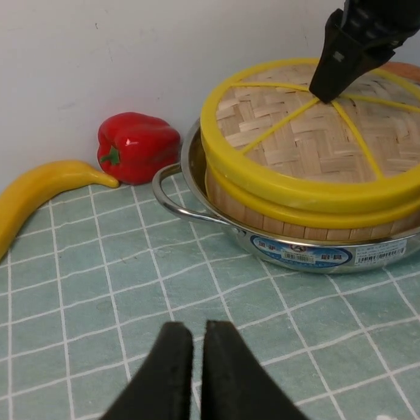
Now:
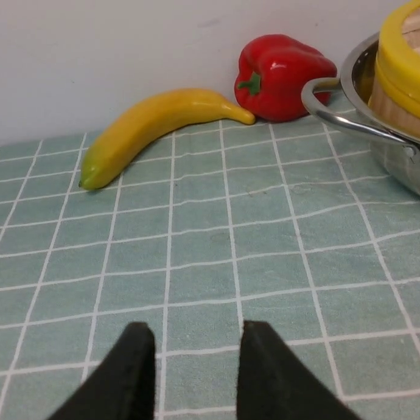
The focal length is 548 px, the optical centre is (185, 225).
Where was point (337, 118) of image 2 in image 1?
[178, 209]
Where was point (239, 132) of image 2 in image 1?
[107, 196]
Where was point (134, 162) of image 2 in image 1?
[18, 237]
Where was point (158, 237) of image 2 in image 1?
[52, 312]
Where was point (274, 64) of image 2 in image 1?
[128, 142]
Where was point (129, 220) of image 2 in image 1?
[24, 298]
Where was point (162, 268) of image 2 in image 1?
[60, 342]
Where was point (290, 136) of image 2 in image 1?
[149, 198]
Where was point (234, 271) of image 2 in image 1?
[119, 336]
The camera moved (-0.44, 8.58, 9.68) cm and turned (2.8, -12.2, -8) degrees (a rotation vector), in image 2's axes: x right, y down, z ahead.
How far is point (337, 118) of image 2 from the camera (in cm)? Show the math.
Same point in image 1: (178, 209)
Lens distortion: small
With the camera's turn undone = (178, 209) rotated by (-2.8, 12.2, 8) degrees = (296, 243)
Disparity in y = 243 - 118 = 125 px
Pixels from centre = 243 - 225 = 18 px
Depth = (focal length × move down - pixels from centre × move ahead) / disparity = (548 × 8.58 - 18 × 9.68) / 125 = (4701.84 - 174.24) / 125 = 4527.6 / 125 = 36.2 cm
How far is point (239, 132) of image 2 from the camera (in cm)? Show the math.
Same point in image 1: (107, 196)
Lens distortion: small
With the camera's turn undone = (107, 196) rotated by (-2.8, 12.2, 8) degrees = (227, 221)
Disparity in y = 221 - 132 = 89 px
Pixels from centre = 221 - 225 = -4 px
Depth = (focal length × move down - pixels from centre × move ahead) / disparity = (548 × 8.58 - (-4) × 9.68) / 89 = (4701.84 - (-38.72)) / 89 = 4740.56 / 89 = 53.3 cm
